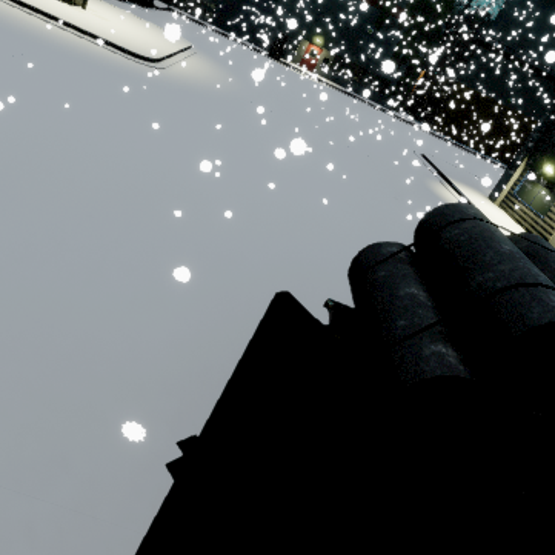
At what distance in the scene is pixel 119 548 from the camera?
4.16 m

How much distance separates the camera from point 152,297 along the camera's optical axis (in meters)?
6.90

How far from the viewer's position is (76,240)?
282 inches

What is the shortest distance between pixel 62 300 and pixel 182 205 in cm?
414

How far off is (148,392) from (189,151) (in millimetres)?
8432

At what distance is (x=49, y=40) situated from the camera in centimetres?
1559

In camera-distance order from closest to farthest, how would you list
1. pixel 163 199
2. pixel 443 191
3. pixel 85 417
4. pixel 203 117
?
1. pixel 85 417
2. pixel 163 199
3. pixel 203 117
4. pixel 443 191

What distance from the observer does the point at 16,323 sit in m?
5.44

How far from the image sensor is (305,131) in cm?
2133

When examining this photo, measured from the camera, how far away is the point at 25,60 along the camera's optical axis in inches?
504

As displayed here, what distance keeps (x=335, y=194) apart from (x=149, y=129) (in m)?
5.95

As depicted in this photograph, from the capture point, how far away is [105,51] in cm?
1770

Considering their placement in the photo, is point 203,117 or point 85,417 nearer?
point 85,417

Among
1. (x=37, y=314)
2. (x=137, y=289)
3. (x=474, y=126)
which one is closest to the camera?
(x=37, y=314)

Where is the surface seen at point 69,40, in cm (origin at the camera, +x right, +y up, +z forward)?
(-760, 866, 1674)

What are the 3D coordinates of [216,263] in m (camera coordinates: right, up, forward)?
(-1.07, 0.28, 8.43)

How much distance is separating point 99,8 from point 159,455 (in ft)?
84.9

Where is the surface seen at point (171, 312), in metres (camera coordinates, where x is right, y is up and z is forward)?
(-1.47, -0.45, 6.82)

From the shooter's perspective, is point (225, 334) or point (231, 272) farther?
point (231, 272)

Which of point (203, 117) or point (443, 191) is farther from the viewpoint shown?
point (443, 191)

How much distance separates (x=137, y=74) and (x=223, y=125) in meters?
3.95

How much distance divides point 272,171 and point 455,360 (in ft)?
36.5

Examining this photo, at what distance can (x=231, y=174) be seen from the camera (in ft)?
40.9
